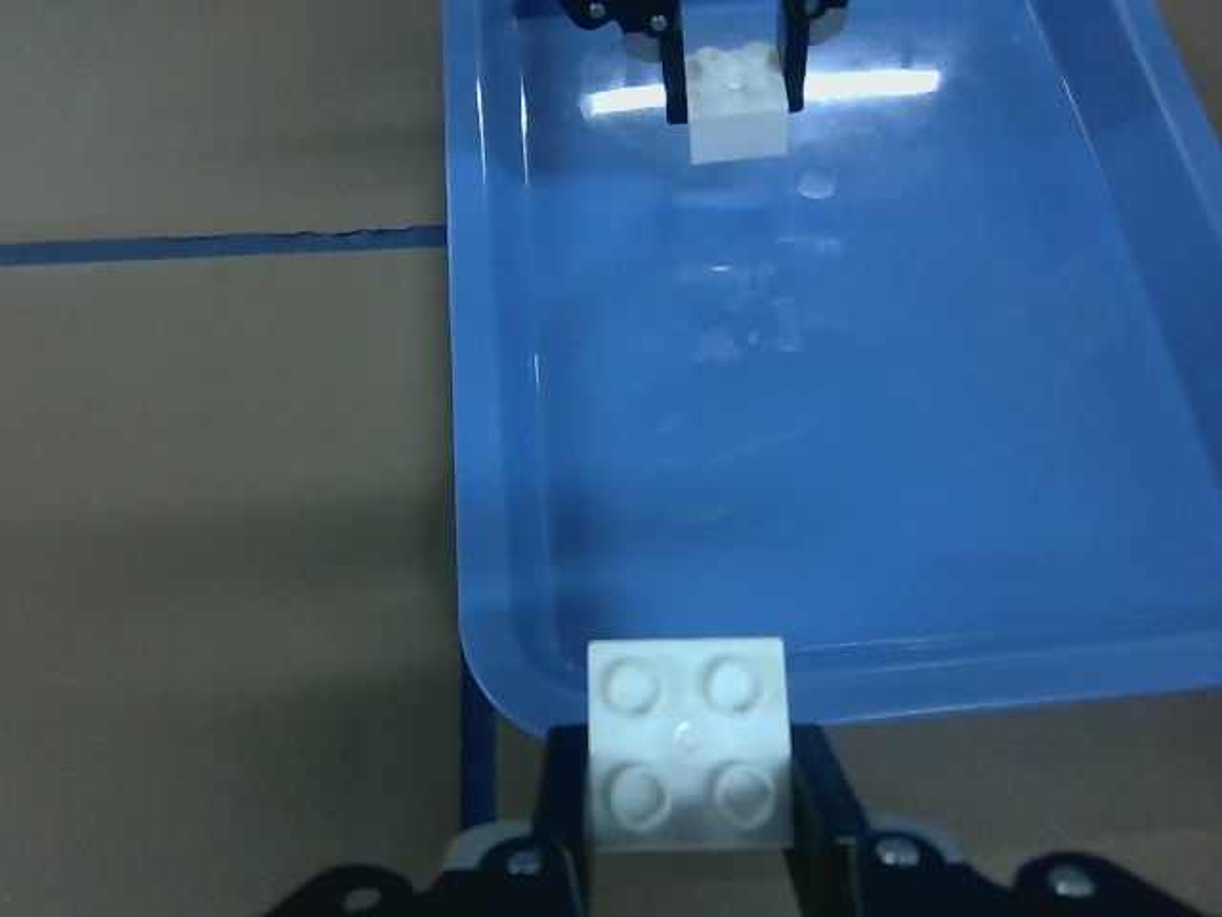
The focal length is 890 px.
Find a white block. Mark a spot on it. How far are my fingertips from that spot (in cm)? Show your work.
Where the fingertips would meet: pixel (684, 779), depth ≈ 16.0 cm
White block: pixel (690, 715), depth ≈ 13.5 cm
Ahead = object depth - fingertip depth = 13.5 - 16.0 = -2.5 cm
Right of the fingertips ≈ -0.1 cm
Down from the fingertips ≈ -1.9 cm
Distance = √(ahead² + right² + down²) = √((-2.5)² + (-0.1)² + (-1.9)²) = 3.1 cm
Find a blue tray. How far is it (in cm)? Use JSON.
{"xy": [867, 396], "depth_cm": 29.8}
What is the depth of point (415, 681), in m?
0.262
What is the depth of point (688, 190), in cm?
33.2
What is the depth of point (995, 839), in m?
0.246
